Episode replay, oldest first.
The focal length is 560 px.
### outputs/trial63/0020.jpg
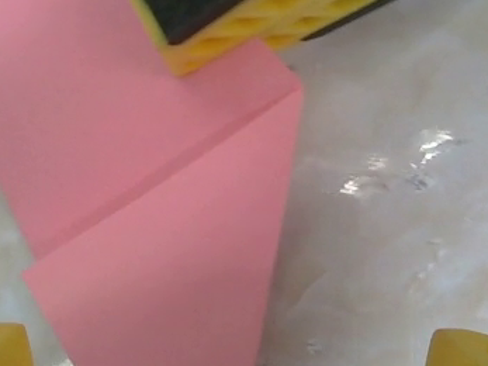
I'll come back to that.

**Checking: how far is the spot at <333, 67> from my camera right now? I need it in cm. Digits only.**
16.7

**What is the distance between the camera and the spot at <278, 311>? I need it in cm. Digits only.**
16.4

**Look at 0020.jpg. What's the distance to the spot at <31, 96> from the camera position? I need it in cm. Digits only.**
17.1

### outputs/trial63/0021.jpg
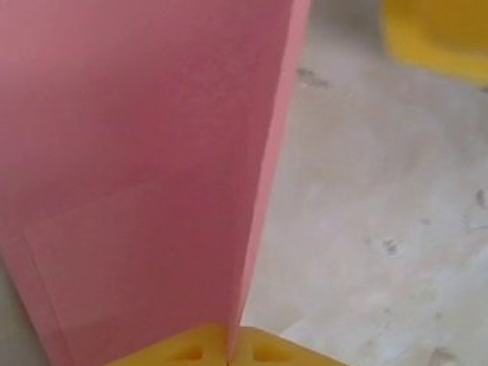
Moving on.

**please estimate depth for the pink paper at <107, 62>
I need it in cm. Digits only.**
11.7

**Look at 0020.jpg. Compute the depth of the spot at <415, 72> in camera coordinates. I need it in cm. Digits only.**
16.4

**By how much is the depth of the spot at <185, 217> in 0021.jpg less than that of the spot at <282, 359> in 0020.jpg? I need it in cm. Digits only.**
3.7

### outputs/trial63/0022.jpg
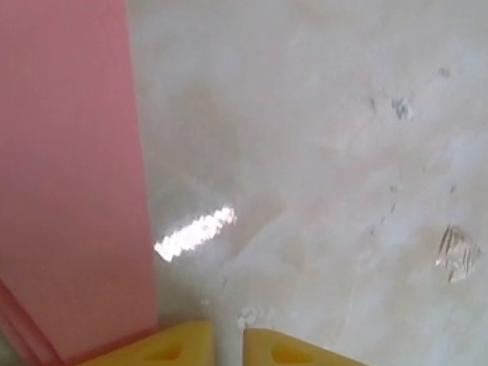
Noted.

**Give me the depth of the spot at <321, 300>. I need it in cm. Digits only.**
11.4

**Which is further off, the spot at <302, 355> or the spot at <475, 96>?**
spot at <475, 96>

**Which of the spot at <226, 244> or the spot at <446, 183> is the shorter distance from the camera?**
spot at <226, 244>

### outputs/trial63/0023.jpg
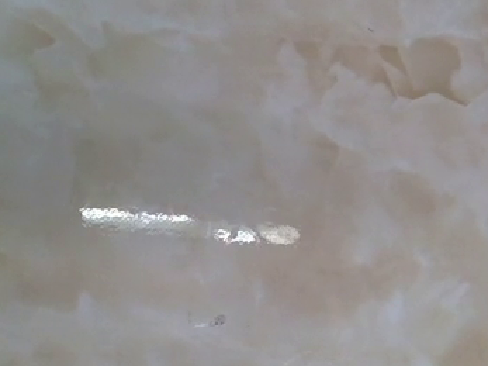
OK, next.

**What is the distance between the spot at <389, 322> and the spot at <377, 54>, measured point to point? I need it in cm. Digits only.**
10.3

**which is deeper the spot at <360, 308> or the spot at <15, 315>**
spot at <360, 308>

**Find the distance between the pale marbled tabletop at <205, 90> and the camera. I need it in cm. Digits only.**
19.1

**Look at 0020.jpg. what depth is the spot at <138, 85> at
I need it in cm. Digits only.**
16.0

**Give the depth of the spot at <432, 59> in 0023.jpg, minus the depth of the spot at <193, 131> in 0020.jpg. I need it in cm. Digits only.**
7.5

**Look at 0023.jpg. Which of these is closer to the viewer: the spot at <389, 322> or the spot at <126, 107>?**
spot at <126, 107>

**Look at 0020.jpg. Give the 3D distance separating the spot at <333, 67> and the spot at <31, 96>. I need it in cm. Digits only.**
9.5

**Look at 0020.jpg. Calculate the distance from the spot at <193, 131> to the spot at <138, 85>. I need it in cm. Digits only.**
2.5

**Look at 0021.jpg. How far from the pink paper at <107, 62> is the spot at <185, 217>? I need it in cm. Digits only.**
3.8

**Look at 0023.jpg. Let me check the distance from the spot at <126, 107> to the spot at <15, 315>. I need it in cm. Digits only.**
7.3

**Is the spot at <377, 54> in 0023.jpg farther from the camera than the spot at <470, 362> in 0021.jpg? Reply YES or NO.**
YES.

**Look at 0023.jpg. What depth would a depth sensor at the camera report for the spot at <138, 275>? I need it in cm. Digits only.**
18.1

